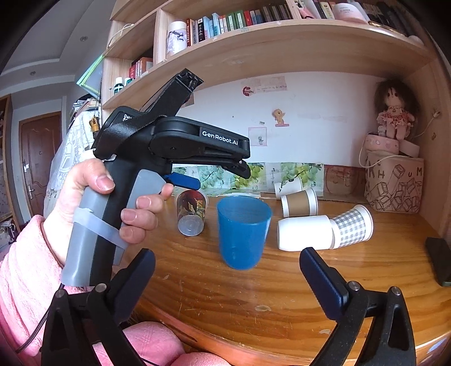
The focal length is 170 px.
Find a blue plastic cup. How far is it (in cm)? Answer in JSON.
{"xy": [243, 231], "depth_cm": 20.7}
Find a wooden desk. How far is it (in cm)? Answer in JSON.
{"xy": [253, 293], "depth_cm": 20.4}
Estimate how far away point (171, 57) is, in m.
0.32
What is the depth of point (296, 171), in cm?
57.5
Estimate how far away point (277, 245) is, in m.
0.30
